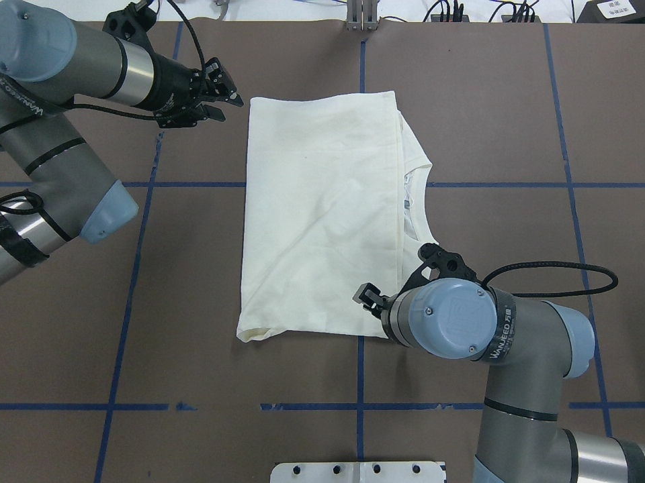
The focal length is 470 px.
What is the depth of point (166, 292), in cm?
82.3
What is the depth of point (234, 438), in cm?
73.8
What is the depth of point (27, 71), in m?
0.464
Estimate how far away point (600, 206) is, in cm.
89.1
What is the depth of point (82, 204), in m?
0.546
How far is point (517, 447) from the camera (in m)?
0.459
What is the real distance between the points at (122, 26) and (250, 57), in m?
0.425
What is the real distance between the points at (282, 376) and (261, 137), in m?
0.454
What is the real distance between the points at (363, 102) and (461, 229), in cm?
32.5
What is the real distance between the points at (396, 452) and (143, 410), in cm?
41.1
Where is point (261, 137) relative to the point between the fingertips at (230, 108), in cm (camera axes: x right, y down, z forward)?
1.3, 1.3, 15.2
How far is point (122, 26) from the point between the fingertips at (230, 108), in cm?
19.2
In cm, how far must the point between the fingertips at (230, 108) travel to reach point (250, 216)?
19.5
